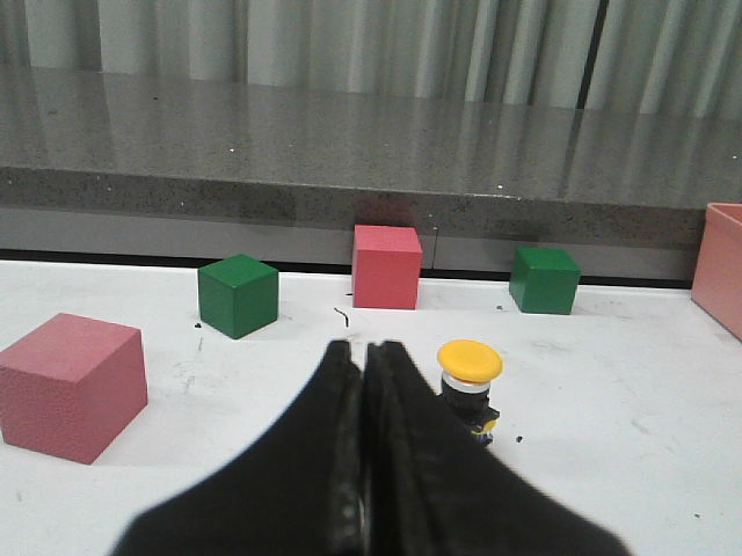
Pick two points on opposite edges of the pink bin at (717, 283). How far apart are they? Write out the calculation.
Real size ≈ 11.4 cm
Edge pixels: (716, 203), (716, 319)
Size in pixels = 319 - 203 = 116 px
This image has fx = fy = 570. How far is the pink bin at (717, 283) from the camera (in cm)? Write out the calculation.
Distance from the camera = focal length × real size / size in pixels = 570 × 11.4 / 116 = 56.0 cm
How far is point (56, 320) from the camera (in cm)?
36.6
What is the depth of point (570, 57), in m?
1.134
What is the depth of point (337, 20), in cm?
111.2
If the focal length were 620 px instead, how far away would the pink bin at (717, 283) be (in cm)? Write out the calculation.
Distance from the camera = focal length × real size / size in pixels = 620 × 11.4 / 116 = 60.9 cm
